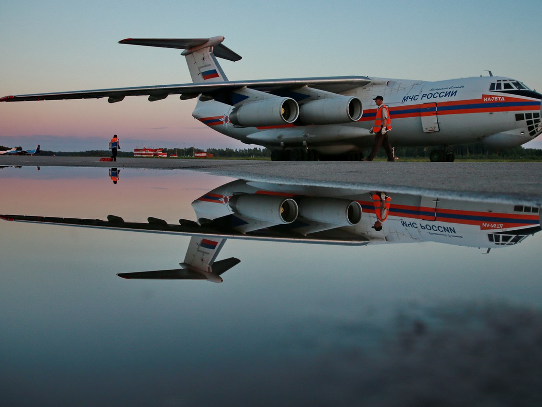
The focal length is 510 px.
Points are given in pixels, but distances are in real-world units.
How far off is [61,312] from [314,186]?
4.12 m

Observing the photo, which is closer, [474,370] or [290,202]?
[474,370]

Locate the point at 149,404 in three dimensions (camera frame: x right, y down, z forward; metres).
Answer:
(-0.20, 0.33, 0.85)

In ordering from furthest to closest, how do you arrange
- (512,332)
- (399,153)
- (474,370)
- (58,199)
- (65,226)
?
1. (399,153)
2. (58,199)
3. (65,226)
4. (512,332)
5. (474,370)

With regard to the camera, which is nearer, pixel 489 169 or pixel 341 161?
pixel 489 169

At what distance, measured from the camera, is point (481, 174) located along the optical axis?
6348 millimetres

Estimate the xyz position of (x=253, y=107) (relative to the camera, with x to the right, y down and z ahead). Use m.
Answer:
(-0.47, -2.62, 13.89)

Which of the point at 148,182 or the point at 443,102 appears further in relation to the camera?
the point at 443,102

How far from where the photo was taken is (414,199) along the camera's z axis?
384 cm

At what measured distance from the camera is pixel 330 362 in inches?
37.5

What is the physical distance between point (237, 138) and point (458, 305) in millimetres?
16191

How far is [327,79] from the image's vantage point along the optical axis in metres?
13.6

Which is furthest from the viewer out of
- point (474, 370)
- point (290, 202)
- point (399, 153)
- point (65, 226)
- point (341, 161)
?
point (399, 153)

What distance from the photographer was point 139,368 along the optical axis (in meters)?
0.96

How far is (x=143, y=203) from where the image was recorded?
4.25m

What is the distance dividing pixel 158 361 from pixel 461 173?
6.36m

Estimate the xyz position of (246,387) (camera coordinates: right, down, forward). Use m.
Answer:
(-0.04, 0.32, 0.89)

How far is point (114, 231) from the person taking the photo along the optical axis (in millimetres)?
2782

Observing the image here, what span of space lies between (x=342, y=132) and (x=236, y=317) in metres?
12.9

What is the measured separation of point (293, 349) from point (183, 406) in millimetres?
266

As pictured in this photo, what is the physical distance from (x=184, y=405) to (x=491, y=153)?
2008 centimetres

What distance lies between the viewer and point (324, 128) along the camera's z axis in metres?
14.2

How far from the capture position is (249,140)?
55.3ft
